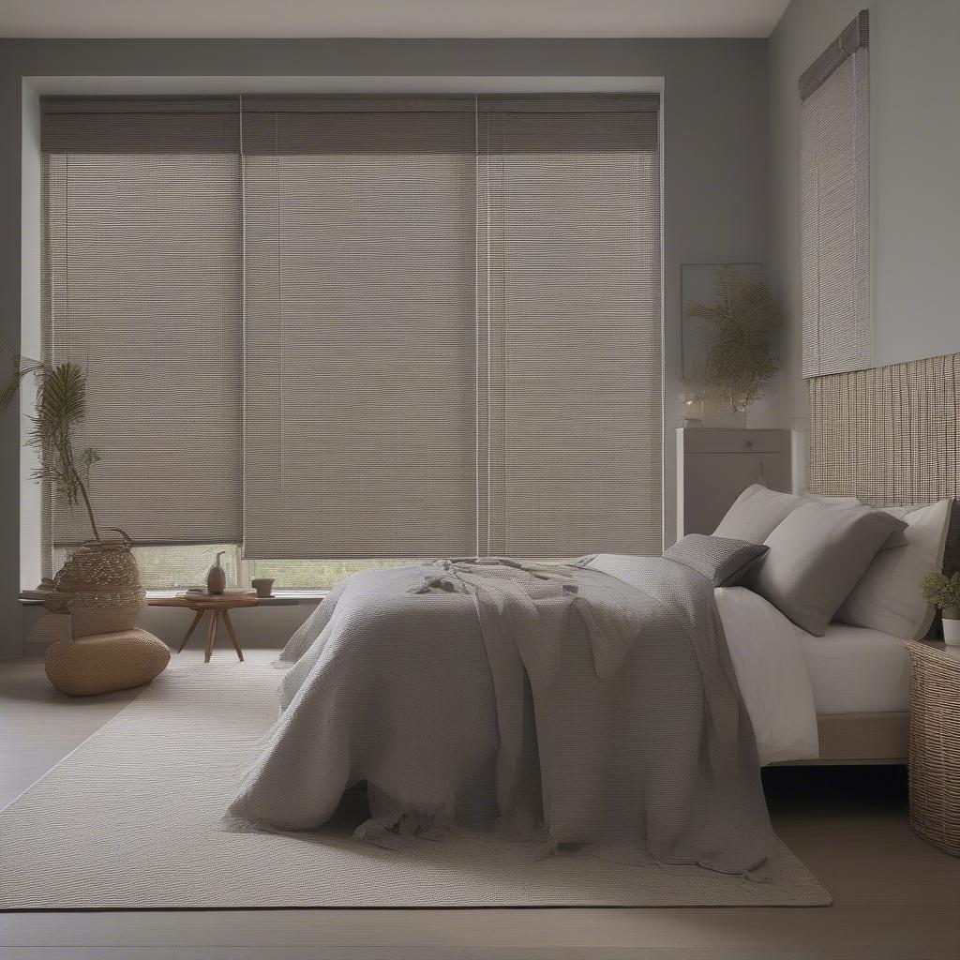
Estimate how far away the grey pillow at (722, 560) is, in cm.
338.1
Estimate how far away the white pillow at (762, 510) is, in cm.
396.3
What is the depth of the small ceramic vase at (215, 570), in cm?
526.2
